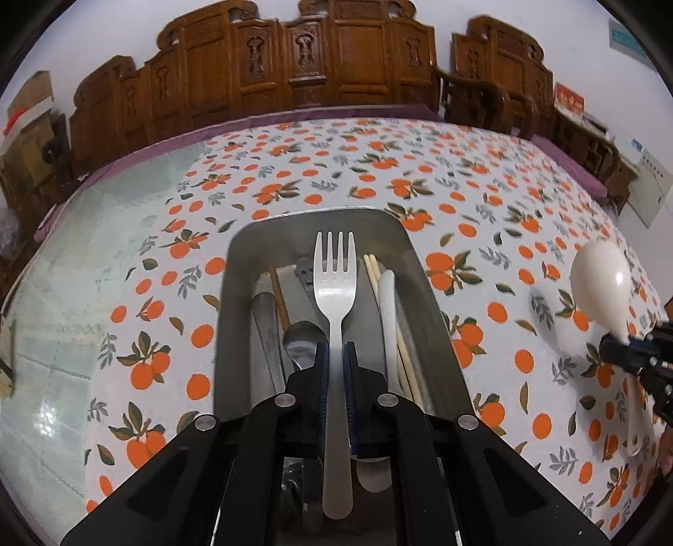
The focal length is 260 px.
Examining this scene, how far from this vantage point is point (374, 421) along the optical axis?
7.4cm

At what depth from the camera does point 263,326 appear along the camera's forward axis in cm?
18.6

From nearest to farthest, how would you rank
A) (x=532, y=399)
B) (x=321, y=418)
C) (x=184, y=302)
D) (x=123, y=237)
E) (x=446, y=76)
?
1. (x=321, y=418)
2. (x=532, y=399)
3. (x=184, y=302)
4. (x=123, y=237)
5. (x=446, y=76)

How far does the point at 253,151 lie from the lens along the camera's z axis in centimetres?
38.9

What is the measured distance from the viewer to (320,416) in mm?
75

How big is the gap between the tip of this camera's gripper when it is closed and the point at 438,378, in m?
0.07

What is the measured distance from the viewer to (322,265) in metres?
0.16

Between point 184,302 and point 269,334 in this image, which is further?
point 184,302

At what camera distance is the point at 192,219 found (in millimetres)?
278

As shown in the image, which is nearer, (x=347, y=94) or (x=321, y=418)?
(x=321, y=418)

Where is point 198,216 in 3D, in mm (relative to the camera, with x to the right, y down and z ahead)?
(-171, -87, 281)

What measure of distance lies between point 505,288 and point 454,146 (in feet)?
1.10

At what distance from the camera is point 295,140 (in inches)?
16.07

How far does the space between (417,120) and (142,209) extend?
58.9cm

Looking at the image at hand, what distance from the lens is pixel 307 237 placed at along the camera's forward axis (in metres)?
0.20

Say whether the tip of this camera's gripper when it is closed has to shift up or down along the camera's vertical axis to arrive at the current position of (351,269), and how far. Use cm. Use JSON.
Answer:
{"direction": "up", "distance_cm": 4.5}

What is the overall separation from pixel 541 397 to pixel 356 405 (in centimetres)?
17.1

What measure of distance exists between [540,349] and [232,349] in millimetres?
237

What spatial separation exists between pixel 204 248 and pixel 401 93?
1.14 m

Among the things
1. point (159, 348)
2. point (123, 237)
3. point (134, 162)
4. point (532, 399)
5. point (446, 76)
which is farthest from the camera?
point (134, 162)

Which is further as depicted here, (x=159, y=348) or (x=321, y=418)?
(x=159, y=348)

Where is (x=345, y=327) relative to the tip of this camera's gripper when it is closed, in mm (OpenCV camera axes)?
(7, -4, 54)

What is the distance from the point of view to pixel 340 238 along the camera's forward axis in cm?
16.7

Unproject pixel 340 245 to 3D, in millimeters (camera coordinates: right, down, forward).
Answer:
(3, -26, 165)

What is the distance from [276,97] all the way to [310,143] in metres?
0.80

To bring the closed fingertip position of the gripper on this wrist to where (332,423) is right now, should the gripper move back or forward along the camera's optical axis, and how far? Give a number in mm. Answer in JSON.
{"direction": "back", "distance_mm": 21}

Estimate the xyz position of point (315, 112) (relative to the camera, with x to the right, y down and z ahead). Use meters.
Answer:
(-0.081, -0.683, 0.850)
